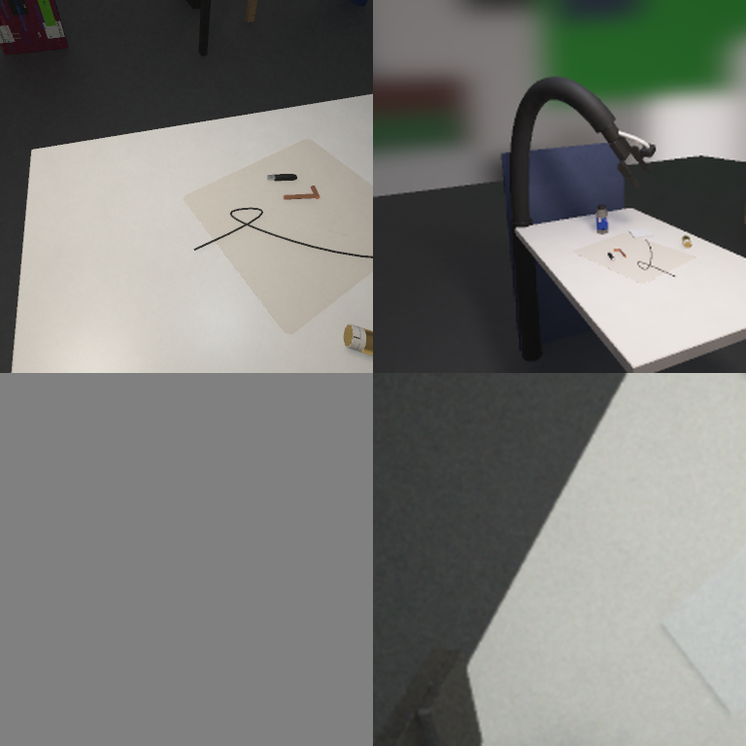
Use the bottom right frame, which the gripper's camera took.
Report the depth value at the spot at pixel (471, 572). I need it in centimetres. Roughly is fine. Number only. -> 126
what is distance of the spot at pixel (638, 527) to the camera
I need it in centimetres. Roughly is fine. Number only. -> 33
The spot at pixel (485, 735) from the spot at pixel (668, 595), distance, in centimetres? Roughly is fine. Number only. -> 19
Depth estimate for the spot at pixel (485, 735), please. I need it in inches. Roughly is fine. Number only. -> 16
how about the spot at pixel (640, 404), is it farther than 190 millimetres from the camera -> yes
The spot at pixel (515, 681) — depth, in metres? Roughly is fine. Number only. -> 0.40
